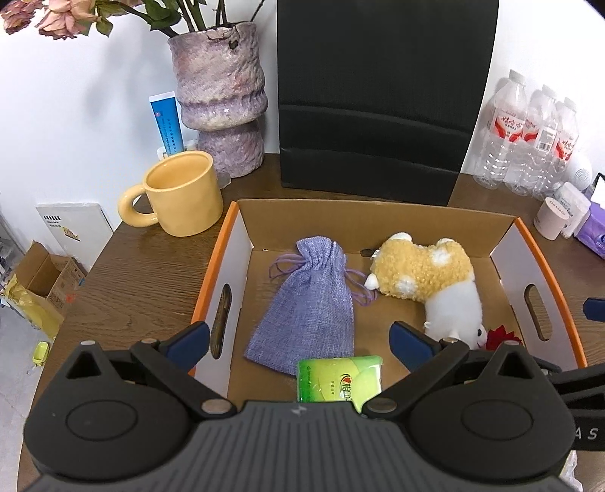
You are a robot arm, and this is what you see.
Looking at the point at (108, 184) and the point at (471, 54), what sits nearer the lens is the point at (471, 54).
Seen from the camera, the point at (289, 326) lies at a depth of 24.4 centimetres.
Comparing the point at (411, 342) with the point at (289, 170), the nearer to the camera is the point at (411, 342).
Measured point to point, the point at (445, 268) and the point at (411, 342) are 14.8 centimetres apart.
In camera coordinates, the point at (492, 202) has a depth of 39.9 centimetres.
